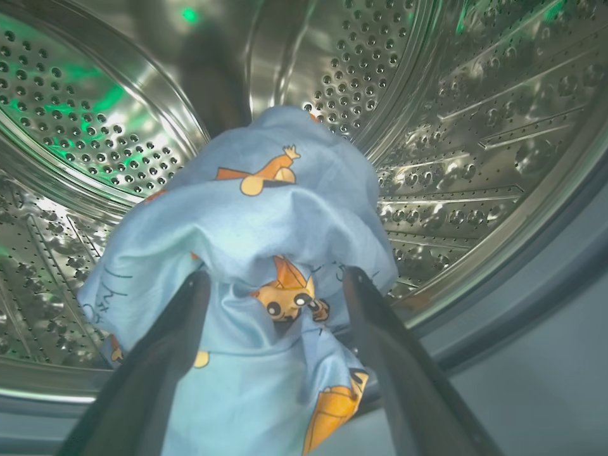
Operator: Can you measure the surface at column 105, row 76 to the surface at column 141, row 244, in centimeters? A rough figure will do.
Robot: 28 centimeters
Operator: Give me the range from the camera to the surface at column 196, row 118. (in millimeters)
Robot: 327 millimeters
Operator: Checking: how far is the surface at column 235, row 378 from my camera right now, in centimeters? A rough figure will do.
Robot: 12 centimeters
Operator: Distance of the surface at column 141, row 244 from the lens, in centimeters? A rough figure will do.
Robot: 11 centimeters
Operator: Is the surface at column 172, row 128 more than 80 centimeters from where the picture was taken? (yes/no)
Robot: no
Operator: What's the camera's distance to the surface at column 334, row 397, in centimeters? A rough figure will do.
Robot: 13 centimeters
